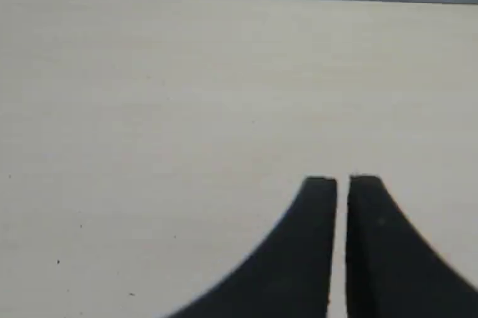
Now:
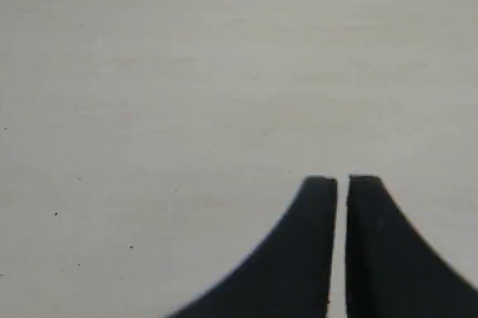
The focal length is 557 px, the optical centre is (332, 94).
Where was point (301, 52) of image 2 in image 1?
[299, 96]
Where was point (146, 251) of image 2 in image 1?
[149, 303]
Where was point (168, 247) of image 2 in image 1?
[171, 299]
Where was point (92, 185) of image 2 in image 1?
[96, 235]
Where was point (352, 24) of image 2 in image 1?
[349, 67]
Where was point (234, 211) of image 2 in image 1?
[235, 260]
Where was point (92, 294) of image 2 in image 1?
out of view
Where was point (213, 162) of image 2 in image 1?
[214, 210]
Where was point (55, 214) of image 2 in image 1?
[59, 265]
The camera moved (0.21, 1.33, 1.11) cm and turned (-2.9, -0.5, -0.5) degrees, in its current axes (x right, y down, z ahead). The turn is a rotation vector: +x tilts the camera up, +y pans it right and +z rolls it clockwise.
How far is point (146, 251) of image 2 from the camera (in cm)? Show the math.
Same point in image 1: (149, 303)
Lens distortion: small
With the camera's turn undone = (149, 303) rotated by (2.9, 0.5, 0.5) degrees = (156, 269)
Parallax in y = 269 - 251 = 18 px
Pixels from centre = 269 - 94 = 175 px
Depth = (focal length * move down - pixels from centre * move ahead) / parallax = (557 * 1.33 - 175 * 1.11) / 18 = (740.81 - 194.25) / 18 = 546.56 / 18 = 30.4 cm
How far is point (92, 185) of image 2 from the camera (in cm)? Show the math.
Same point in image 1: (96, 235)
Lens distortion: small
With the camera's turn undone = (96, 235) rotated by (2.9, 0.5, 0.5) degrees = (103, 203)
Parallax in y = 203 - 185 = 18 px
Pixels from centre = 203 - 94 = 109 px
Depth = (focal length * move down - pixels from centre * move ahead) / parallax = (557 * 1.33 - 109 * 1.11) / 18 = (740.81 - 120.99) / 18 = 619.82 / 18 = 34.4 cm
